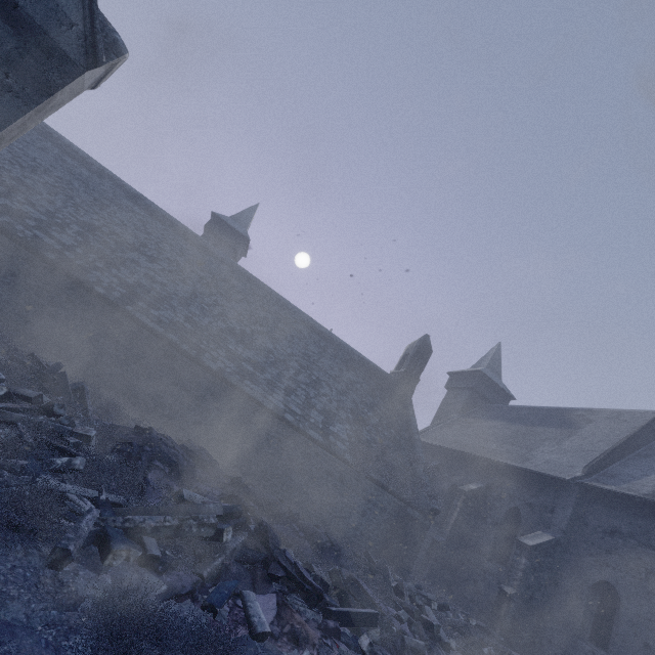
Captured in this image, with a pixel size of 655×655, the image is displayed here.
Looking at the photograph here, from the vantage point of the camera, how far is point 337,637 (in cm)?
552

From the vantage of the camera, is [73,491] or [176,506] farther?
[176,506]

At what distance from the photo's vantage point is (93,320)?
1182 centimetres

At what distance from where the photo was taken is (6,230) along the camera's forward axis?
11.4 m

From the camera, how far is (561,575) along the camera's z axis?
12672 millimetres

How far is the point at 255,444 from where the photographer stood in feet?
41.5

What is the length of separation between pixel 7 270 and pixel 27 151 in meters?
8.56

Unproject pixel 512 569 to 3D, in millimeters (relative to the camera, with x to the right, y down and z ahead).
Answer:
(7218, 9458, 12797)

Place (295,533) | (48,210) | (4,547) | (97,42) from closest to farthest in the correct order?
(4,547) → (97,42) → (295,533) → (48,210)

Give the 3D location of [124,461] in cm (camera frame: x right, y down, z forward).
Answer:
(-390, 256, 629)

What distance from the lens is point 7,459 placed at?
4445 millimetres

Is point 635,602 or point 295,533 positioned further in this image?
point 635,602

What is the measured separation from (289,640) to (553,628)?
42.6 feet

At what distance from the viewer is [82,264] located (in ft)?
40.7

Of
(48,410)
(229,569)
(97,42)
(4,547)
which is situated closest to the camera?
(4,547)

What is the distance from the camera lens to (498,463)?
17.3 meters

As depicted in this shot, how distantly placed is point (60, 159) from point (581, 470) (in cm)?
2954

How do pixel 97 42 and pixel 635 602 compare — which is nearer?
pixel 97 42

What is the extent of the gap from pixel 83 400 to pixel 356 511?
34.6 feet

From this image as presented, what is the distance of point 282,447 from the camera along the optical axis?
12.9m

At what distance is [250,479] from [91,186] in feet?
55.3

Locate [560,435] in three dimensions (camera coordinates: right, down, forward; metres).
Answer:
(12.86, 5.97, 18.09)

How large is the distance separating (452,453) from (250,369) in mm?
15091
